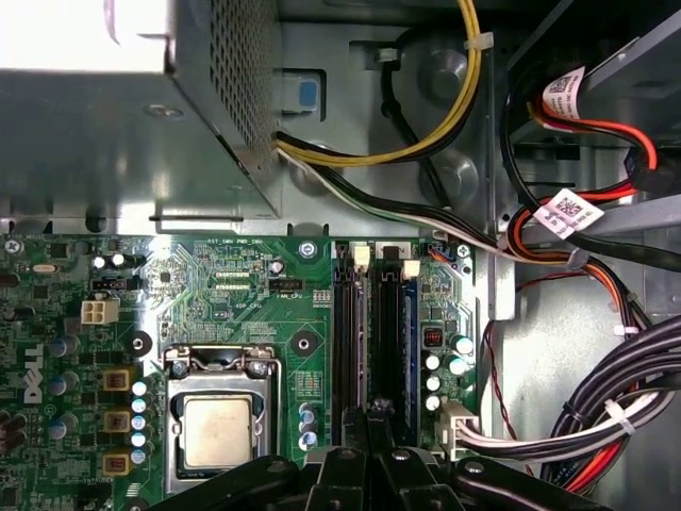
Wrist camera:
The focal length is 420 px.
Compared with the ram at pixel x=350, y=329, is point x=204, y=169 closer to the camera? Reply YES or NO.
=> YES.
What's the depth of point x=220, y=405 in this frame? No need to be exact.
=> 19 centimeters.
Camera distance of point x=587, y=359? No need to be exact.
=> 22 centimeters.
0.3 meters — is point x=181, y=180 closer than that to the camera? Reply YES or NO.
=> YES.
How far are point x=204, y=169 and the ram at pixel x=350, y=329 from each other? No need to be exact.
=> 11 centimeters.
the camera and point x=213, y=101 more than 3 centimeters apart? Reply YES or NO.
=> YES.
